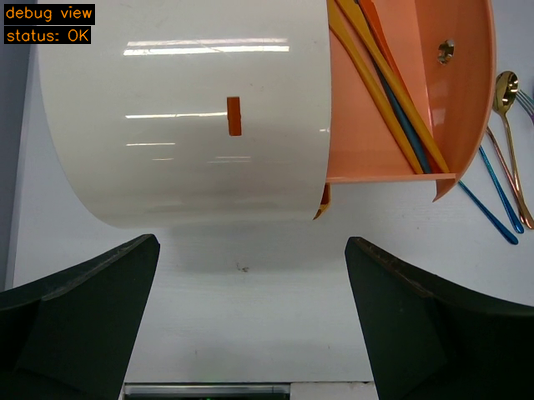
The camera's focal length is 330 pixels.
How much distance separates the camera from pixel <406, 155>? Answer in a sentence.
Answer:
Pixel <406, 155> sits 250 millimetres from the camera.
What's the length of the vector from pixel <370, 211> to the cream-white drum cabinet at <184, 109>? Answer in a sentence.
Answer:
The segment joining pixel <370, 211> and the cream-white drum cabinet at <184, 109> has a length of 314 millimetres.
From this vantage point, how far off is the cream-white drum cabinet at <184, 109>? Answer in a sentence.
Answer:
From the viewpoint of this photo, the cream-white drum cabinet at <184, 109> is 178 millimetres away.
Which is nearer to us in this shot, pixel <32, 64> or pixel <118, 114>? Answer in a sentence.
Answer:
Of pixel <32, 64> and pixel <118, 114>, the shallower in depth is pixel <118, 114>.
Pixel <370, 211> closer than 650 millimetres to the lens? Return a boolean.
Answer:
true
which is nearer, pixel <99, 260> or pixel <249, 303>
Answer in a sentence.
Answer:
Between pixel <99, 260> and pixel <249, 303>, the lens is nearest to pixel <99, 260>.
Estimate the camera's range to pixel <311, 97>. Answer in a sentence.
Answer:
Pixel <311, 97> is at a depth of 180 millimetres.
